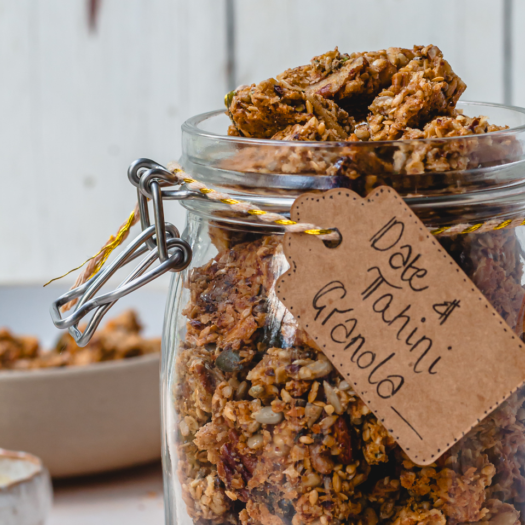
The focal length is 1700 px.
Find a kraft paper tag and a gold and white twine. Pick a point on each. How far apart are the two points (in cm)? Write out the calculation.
Kraft paper tag: pixel (400, 319), depth ≈ 42.7 cm
Gold and white twine: pixel (287, 221), depth ≈ 42.6 cm
Difference across the image ≈ 3.7 cm
Depth difference = 42.7 - 42.6 = 0.1 cm
Distance = sqrt(difference across the image^2 + depth difference^2) = sqrt(3.7^2 + 0.1^2) = 3.7 cm
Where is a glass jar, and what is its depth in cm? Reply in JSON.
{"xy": [328, 488], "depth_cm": 42.6}
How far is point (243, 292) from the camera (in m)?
0.439
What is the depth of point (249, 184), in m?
0.429
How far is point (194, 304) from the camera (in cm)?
44.9
